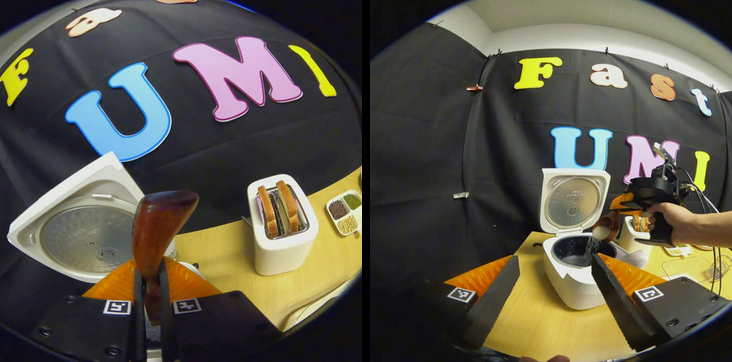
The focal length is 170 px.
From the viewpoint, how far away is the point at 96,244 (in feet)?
0.672

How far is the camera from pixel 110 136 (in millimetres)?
444

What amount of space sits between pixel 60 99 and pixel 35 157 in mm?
246

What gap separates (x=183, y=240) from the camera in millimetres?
537

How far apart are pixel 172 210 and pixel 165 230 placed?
0.015 metres

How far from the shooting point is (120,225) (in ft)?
0.661

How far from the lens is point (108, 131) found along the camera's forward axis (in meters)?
0.438

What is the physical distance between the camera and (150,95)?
0.407m

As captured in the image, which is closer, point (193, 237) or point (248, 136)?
point (248, 136)

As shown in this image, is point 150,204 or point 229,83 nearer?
point 150,204

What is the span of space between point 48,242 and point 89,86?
50.5cm

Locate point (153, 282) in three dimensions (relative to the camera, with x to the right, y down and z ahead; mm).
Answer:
(-16, 87, 99)

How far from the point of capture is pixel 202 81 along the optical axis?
382 millimetres

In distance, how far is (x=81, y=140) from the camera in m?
0.426

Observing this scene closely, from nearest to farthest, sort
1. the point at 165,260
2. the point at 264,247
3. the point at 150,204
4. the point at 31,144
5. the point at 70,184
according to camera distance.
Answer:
the point at 150,204 → the point at 165,260 → the point at 70,184 → the point at 264,247 → the point at 31,144

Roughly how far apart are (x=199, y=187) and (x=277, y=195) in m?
0.307

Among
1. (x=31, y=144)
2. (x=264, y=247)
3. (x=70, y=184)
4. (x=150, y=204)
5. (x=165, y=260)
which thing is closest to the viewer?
(x=150, y=204)

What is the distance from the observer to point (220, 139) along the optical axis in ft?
1.535

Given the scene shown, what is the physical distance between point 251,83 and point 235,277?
59.6cm

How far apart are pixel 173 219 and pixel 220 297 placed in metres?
0.060

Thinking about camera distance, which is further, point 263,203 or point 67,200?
point 263,203

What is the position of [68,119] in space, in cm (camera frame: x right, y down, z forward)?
(-34.5, -23.1, 38.6)

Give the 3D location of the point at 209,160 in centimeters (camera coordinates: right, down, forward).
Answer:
(9.0, -7.2, 50.6)
